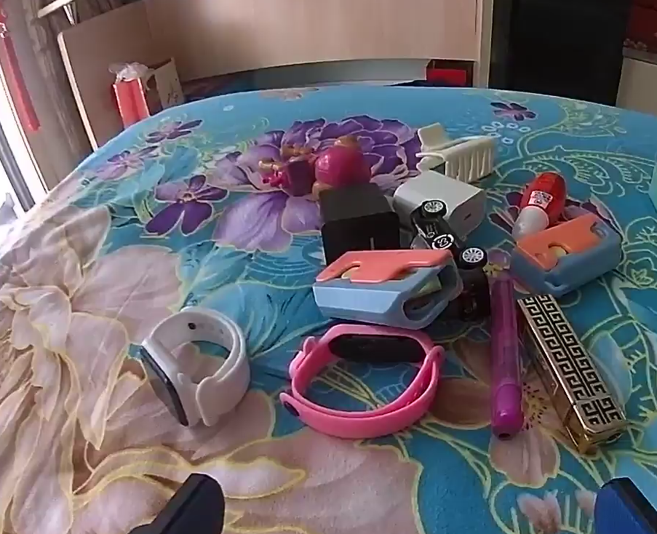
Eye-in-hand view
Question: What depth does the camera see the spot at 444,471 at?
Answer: 149mm

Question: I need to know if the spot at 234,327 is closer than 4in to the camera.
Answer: no

